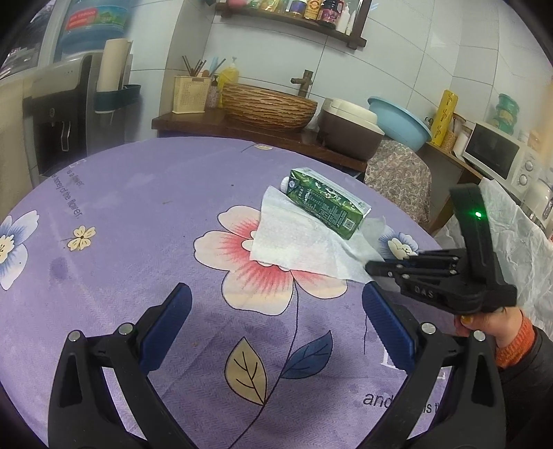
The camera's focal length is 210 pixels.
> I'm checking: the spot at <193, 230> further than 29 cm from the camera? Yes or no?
No
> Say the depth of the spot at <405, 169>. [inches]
Roughly 28 in
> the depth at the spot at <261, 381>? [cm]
Roughly 12 cm
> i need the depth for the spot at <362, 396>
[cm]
Roughly 12 cm
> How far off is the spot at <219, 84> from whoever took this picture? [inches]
Roughly 32 in
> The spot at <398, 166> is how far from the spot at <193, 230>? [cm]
Roughly 78 cm
